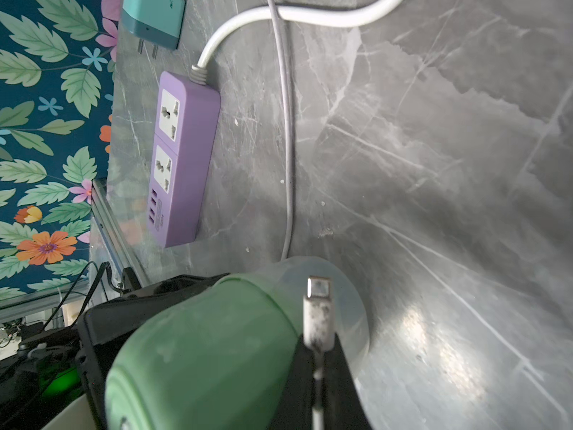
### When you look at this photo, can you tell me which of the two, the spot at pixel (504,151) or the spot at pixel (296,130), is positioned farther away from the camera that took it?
The spot at pixel (296,130).

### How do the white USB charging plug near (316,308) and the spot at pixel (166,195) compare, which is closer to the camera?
The white USB charging plug near (316,308).

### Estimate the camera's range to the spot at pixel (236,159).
Around 216 millimeters.

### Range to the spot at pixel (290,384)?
Around 70 millimeters.

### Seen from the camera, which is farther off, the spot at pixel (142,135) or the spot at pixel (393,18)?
The spot at pixel (142,135).

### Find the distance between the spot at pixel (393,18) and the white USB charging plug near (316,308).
Around 134 millimeters.

